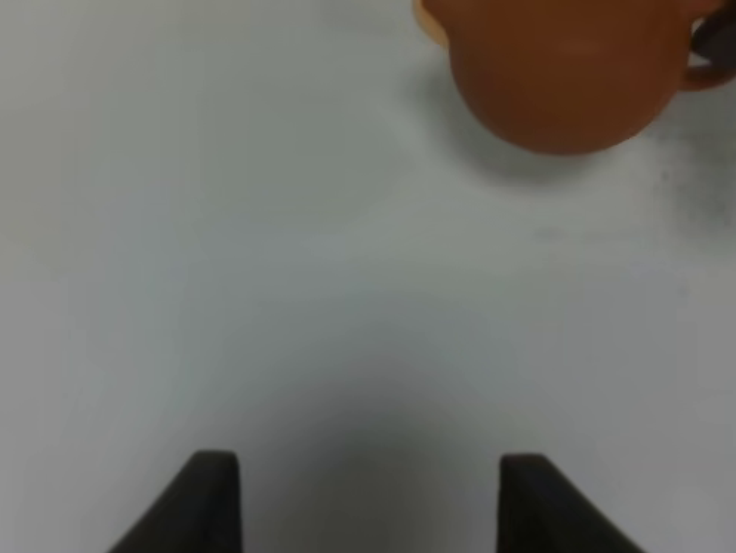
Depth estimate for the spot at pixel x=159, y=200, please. Roughly 16.2 inches.
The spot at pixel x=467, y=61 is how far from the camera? Roughly 14.3 inches.
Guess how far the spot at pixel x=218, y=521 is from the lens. Roughly 4.1 inches.
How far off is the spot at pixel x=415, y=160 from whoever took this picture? Roughly 16.9 inches.
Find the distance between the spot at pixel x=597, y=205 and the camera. Roughly 16.5 inches.
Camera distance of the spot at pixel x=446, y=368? Roughly 14.7 inches.
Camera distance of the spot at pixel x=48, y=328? Roughly 14.7 inches.
